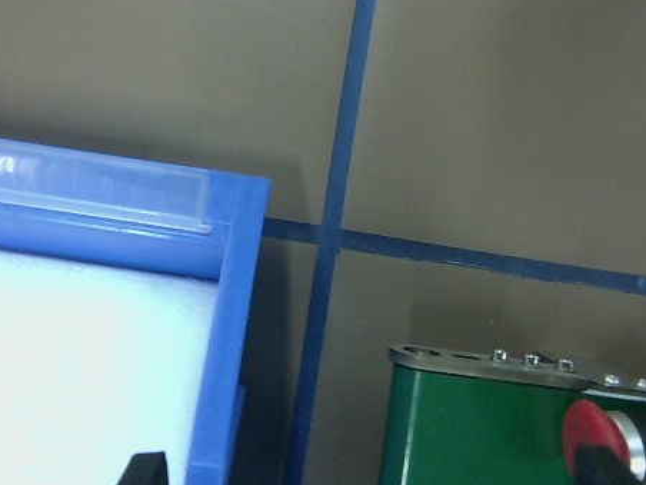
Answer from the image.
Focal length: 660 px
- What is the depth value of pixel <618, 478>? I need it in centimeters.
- 13.0 centimeters
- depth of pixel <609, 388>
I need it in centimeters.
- 28.4 centimeters
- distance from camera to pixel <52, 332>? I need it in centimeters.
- 30.5 centimeters
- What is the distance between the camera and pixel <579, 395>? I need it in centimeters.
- 28.2 centimeters
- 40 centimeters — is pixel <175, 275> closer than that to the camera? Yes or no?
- yes
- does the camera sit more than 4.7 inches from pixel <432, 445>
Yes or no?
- yes
